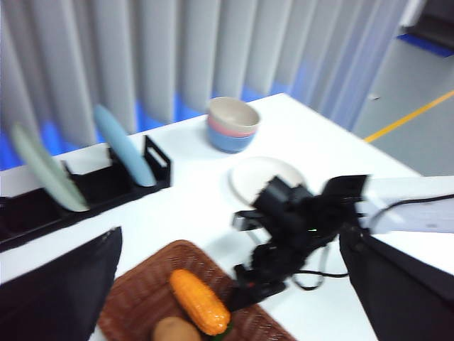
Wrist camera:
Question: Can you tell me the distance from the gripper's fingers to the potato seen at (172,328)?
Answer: About 15.4 in.

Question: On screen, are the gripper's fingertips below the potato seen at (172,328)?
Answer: No.

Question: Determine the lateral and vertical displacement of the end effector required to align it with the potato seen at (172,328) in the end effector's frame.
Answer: Left 3.3 in and down 11.8 in.

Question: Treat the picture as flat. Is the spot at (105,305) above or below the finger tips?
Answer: Below.

